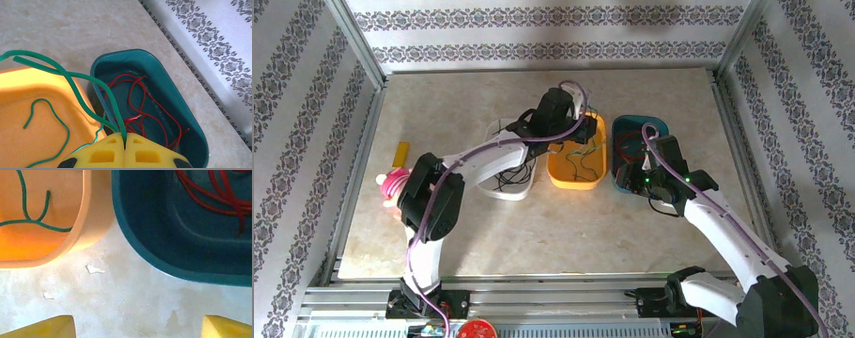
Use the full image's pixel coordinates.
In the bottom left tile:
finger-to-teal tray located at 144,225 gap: 9 cm
